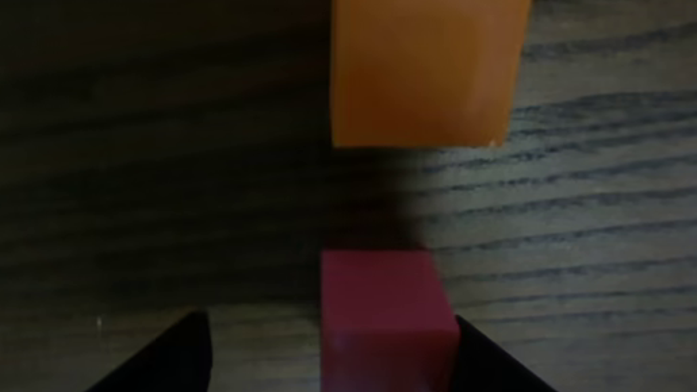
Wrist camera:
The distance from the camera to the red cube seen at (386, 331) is 3.2 inches.
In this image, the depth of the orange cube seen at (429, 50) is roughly 2.2 inches.
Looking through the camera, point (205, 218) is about 3.8 inches away.
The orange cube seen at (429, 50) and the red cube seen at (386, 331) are 2.0 inches apart.
